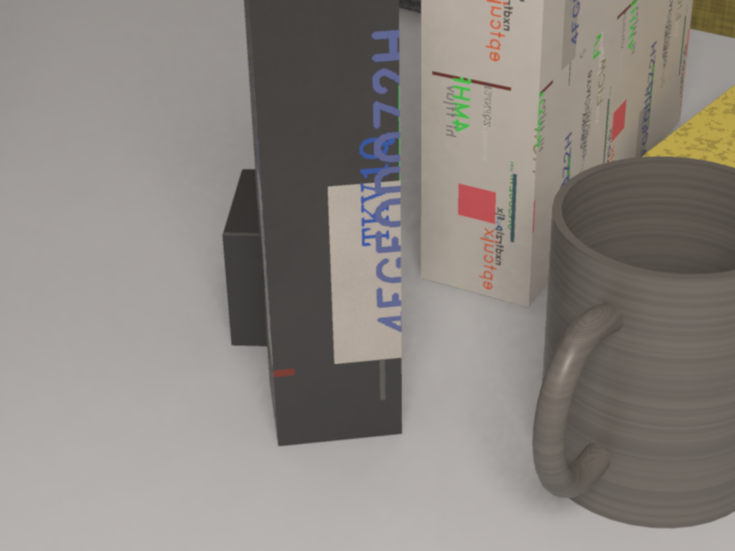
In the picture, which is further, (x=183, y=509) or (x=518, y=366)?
(x=518, y=366)

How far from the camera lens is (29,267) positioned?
0.632 metres

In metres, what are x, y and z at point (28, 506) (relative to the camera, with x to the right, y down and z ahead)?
(-0.116, 0.079, 0.502)

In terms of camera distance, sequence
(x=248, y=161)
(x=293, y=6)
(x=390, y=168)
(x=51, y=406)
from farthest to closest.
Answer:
1. (x=248, y=161)
2. (x=51, y=406)
3. (x=390, y=168)
4. (x=293, y=6)

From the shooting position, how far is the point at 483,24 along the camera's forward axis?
0.544 m

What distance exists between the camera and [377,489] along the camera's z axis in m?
0.506

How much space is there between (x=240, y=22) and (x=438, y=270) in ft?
0.998

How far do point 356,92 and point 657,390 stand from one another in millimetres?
132

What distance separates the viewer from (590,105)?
0.604 metres

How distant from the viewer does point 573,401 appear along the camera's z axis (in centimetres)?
47.9

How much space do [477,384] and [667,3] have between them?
8.71 inches

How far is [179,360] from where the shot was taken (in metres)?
0.573

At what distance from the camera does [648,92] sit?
26.60 inches

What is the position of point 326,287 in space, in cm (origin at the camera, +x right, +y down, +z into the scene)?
(-1.4, 0.4, 49.2)

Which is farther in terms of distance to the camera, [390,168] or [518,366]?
[518,366]

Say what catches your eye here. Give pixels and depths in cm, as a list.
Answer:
- mug [646, 341]: 44.9 cm

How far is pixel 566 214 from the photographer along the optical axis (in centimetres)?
48.5

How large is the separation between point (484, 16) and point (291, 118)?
4.63 inches
